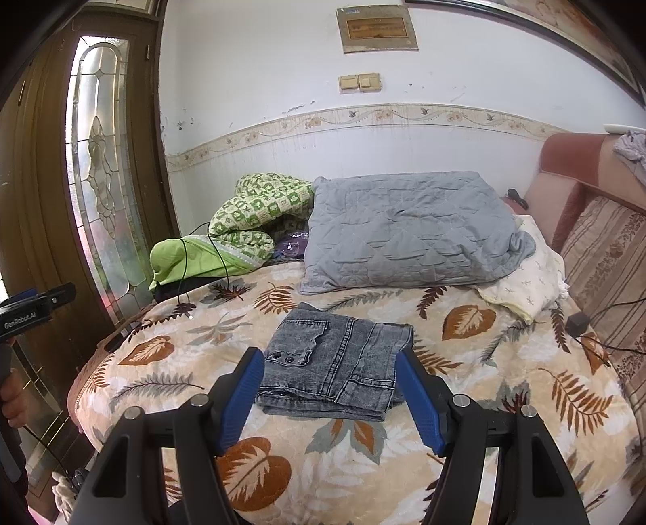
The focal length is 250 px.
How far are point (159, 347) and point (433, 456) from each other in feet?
1.953

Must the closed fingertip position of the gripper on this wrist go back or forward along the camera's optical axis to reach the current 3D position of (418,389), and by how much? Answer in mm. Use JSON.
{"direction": "back", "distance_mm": 42}

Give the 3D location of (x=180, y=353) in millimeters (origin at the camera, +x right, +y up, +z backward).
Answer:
(-329, -156, -471)

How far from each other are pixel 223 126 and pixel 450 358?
131.8cm

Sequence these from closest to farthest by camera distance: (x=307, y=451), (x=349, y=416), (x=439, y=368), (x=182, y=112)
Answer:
(x=307, y=451) → (x=349, y=416) → (x=439, y=368) → (x=182, y=112)

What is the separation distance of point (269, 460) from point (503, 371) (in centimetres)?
38.8

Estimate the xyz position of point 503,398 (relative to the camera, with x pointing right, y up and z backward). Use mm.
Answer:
(280, -180, -289)

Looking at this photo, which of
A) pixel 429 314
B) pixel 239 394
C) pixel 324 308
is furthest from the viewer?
pixel 324 308

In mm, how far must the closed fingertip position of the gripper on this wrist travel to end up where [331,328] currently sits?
317

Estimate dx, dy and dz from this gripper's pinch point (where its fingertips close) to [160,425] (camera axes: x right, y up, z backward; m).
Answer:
(-0.059, -0.013, 0.067)

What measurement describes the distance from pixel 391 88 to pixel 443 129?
0.277 m

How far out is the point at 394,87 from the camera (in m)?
0.759

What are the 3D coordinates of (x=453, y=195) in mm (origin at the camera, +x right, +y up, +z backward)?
(371, 262, -626)

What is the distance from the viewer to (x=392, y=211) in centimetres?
65.9

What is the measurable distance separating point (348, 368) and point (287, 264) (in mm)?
520

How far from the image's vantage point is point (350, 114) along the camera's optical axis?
2.813ft

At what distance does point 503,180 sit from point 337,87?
82.5 centimetres

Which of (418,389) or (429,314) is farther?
(429,314)

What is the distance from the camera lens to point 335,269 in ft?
2.137

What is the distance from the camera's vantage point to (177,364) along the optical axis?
17.21 inches

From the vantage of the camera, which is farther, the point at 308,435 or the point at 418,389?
the point at 308,435

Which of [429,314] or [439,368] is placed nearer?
[439,368]

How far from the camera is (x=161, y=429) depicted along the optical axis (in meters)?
0.061

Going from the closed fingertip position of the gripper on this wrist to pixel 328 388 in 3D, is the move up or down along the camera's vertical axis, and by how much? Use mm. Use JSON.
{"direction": "down", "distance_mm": 102}

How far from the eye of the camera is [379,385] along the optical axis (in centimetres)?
31.5

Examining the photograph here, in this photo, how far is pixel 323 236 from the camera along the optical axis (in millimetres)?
693

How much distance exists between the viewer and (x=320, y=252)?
67.5cm
